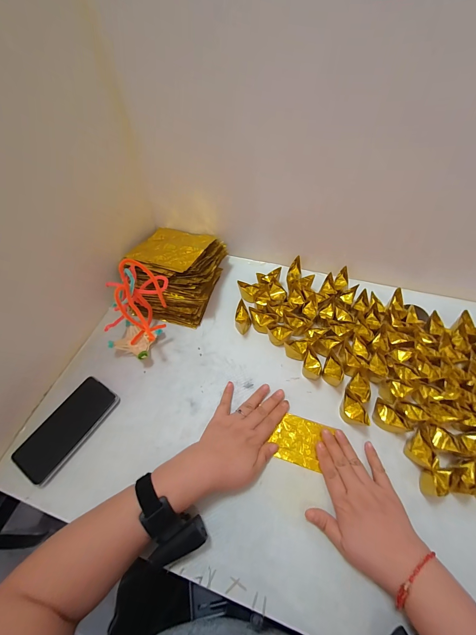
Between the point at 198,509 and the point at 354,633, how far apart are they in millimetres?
224

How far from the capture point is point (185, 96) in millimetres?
532

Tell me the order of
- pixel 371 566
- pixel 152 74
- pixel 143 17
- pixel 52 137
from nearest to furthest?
pixel 371 566 → pixel 52 137 → pixel 143 17 → pixel 152 74

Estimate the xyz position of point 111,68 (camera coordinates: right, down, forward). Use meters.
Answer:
(-0.196, -0.387, 0.433)

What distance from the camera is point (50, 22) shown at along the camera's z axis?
358 millimetres

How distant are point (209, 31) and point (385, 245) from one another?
55.1 centimetres

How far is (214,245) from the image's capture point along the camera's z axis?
23.75 inches

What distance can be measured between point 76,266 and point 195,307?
8.35 inches

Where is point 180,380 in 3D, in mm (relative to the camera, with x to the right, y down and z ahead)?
(-105, 113, 500)

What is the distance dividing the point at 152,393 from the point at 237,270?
12.67 inches

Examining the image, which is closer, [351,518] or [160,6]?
[351,518]

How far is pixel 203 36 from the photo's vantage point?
496 mm

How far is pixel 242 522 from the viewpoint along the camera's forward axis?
37.9cm

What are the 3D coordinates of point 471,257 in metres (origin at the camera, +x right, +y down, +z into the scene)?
(0.474, -0.123, 0.561)

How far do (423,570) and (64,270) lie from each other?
1.974ft

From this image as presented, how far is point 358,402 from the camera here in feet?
1.44

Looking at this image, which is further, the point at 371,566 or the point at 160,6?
the point at 160,6

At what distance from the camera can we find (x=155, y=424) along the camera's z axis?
1.498 feet

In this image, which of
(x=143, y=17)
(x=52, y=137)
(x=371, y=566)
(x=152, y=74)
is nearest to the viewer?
(x=371, y=566)

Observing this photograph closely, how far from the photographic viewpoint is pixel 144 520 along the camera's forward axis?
12.84 inches

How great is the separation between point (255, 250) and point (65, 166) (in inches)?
15.70

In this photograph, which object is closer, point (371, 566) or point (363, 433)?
point (371, 566)

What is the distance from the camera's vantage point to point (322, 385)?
0.48 metres
